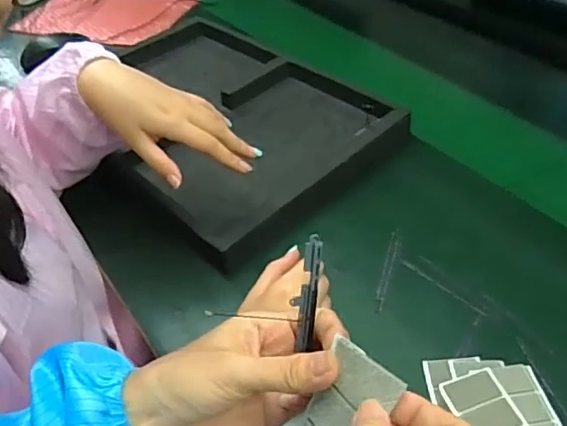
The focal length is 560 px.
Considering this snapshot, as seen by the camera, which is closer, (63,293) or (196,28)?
(63,293)

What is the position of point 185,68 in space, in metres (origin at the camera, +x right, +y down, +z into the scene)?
(-0.142, -0.210, 0.814)

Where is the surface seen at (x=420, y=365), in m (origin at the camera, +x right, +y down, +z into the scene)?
(0.115, 0.127, 0.469)

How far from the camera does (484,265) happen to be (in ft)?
1.751

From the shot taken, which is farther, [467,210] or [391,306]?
[467,210]

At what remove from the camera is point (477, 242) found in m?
0.553

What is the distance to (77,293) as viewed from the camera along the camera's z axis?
1.569 feet

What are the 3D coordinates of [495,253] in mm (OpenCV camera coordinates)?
(204, 38, 539)

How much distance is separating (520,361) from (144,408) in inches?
12.71

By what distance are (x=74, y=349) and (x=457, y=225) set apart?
1.332 feet

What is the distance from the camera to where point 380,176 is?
653 mm

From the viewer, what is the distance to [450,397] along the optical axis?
42.2 centimetres

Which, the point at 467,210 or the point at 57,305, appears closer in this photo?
the point at 57,305

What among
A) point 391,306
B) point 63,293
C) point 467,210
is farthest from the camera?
point 467,210

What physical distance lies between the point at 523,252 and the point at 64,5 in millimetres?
838

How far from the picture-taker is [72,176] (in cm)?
61.8

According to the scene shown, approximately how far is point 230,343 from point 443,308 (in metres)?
0.270

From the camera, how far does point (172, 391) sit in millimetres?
281

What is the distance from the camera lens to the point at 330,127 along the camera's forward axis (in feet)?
2.313

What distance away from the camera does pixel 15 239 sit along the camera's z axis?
400 millimetres

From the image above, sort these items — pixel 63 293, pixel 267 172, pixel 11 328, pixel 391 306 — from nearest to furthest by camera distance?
pixel 11 328, pixel 63 293, pixel 391 306, pixel 267 172

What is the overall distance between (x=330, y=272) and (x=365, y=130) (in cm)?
18.5

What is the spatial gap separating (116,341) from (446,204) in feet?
1.268
